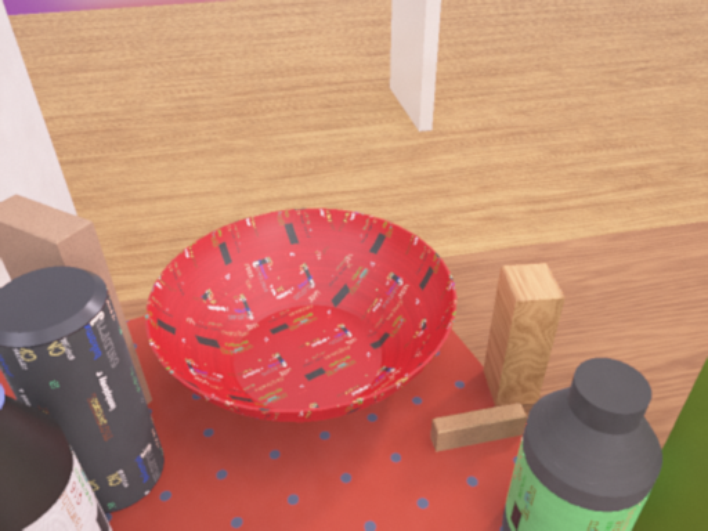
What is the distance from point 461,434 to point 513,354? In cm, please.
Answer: 5.6 centimeters
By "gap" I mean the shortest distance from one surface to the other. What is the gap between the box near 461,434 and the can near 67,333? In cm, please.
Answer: 15.6 centimeters
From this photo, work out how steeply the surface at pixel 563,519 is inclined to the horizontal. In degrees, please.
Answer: 90°
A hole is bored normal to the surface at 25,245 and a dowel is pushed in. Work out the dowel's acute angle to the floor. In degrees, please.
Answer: 0°
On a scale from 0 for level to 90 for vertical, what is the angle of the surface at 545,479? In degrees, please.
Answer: 89°
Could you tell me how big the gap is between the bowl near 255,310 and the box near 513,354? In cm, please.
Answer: 2.3 centimeters
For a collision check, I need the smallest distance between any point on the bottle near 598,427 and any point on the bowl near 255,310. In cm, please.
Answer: 6.2 centimeters
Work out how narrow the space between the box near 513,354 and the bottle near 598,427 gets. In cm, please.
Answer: 5.5 centimeters
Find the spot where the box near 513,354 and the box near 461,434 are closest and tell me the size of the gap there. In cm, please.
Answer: 1.2 centimeters
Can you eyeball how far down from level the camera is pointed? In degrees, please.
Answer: 38°
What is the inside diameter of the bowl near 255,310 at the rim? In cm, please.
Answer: 18.8 centimeters
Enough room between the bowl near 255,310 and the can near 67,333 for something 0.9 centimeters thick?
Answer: yes
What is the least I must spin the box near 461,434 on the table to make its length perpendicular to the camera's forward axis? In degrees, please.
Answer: 12°
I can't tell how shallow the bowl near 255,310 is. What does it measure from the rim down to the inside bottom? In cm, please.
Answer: 5.7 centimeters
